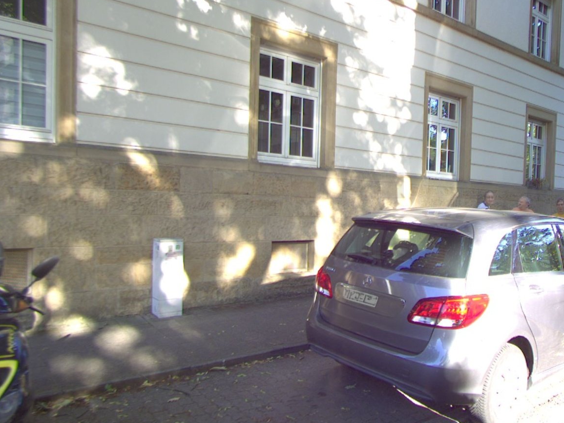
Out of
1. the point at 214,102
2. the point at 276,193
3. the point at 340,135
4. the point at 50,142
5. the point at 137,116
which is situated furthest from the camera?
the point at 340,135

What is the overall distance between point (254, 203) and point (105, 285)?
218 centimetres

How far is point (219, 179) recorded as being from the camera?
675cm

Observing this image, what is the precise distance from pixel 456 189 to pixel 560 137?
4.82 meters

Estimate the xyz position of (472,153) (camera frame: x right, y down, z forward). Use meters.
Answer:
(4.08, -1.20, 9.95)

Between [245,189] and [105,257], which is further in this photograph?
[245,189]

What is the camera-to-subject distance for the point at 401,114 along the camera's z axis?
28.7ft

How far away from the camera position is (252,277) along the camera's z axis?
7086mm

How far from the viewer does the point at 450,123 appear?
32.5 feet

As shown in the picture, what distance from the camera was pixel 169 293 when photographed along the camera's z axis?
242 inches

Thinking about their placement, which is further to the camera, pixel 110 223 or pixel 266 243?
pixel 266 243

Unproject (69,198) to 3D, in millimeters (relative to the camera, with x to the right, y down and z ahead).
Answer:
(-2346, -141, 5771)

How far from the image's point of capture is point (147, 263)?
6.26 metres

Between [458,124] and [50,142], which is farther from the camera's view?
[458,124]

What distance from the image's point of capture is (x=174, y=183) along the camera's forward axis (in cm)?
643

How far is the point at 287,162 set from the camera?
765 cm

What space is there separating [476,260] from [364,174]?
198 inches

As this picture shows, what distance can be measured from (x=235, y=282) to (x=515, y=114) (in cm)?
797

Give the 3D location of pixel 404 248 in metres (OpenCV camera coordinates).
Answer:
(0.94, 0.27, 3.62)

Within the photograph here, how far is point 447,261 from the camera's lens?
10.9 ft

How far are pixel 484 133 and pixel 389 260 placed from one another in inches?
311

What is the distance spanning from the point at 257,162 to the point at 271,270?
1553 millimetres

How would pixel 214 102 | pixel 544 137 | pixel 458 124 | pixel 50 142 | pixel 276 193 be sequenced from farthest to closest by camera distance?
1. pixel 544 137
2. pixel 458 124
3. pixel 276 193
4. pixel 214 102
5. pixel 50 142
